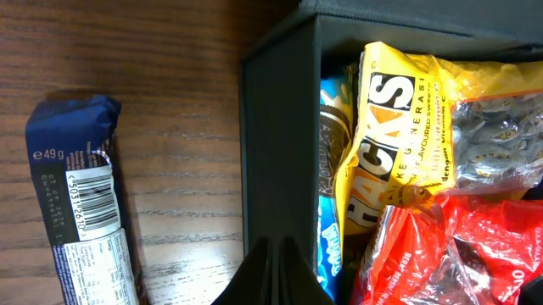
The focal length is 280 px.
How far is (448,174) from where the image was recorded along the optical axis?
135mm

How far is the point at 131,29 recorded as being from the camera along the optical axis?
136 mm

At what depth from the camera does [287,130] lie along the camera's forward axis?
10.9 centimetres

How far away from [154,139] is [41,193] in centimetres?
5.3

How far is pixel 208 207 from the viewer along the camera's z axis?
162mm

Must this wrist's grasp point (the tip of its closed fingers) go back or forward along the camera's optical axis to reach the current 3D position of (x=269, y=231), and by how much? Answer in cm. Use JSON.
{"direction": "forward", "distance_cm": 3.7}

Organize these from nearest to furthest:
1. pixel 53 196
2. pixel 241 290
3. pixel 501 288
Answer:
pixel 241 290
pixel 53 196
pixel 501 288

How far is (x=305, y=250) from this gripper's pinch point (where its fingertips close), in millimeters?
13

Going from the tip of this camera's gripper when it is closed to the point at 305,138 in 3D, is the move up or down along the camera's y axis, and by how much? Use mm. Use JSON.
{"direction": "up", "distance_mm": 39}

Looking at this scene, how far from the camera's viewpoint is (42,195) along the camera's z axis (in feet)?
0.367

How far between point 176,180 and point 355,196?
0.097 meters

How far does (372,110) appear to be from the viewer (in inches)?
4.92

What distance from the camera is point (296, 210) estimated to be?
0.344ft

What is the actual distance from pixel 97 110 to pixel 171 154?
43mm

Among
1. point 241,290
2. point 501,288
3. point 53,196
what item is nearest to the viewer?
point 241,290

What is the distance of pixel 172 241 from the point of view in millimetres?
157

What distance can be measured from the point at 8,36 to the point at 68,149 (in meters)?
0.060

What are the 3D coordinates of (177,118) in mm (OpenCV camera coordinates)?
(-52, -19, 150)

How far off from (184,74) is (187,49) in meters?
0.014

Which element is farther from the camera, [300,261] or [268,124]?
[268,124]

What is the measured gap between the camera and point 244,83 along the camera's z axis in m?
0.158

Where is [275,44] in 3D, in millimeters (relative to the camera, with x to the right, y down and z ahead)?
(0, -46, 116)

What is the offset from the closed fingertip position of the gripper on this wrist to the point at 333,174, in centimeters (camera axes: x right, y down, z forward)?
(2.8, -2.4, 3.4)

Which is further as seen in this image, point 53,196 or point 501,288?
point 501,288

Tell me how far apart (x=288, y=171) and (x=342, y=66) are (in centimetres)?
6.4

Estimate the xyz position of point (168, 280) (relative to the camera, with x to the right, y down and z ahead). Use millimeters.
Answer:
(-61, 74, 159)

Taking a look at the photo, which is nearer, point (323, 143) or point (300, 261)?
point (300, 261)
